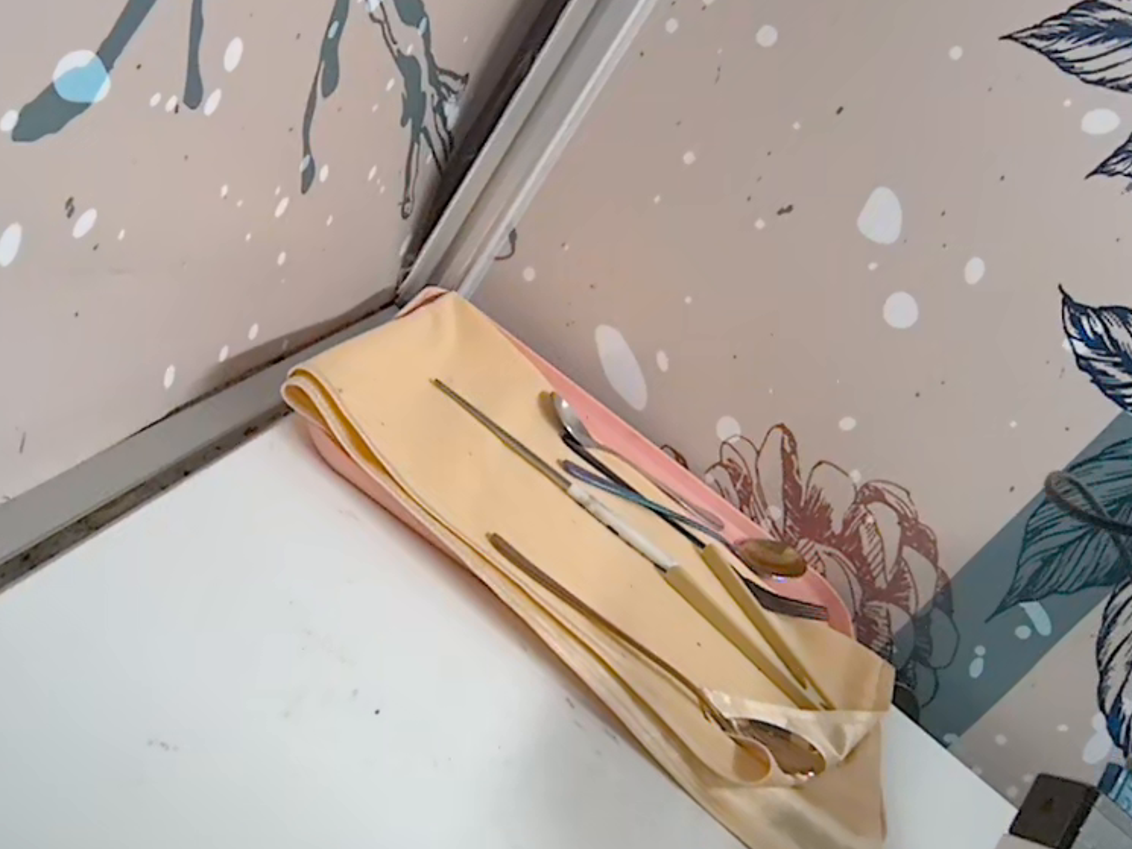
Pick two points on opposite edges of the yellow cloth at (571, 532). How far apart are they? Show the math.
Physical size ≈ 39.2 cm
Edges: (356, 337), (883, 816)
Apparent size = √((883 − 356)² + (816 − 337)²) = 712 px
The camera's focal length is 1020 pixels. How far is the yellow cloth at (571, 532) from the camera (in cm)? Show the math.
Depth = focal length × physical size ÷ apparent size = 1020 × 39.2 ÷ 712 = 56.2 cm
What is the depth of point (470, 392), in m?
0.667
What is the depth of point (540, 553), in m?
0.574
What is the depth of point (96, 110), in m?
0.361
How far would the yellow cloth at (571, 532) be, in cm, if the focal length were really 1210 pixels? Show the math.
Depth = focal length × physical size ÷ apparent size = 1210 × 39.2 ÷ 712 = 66.6 cm
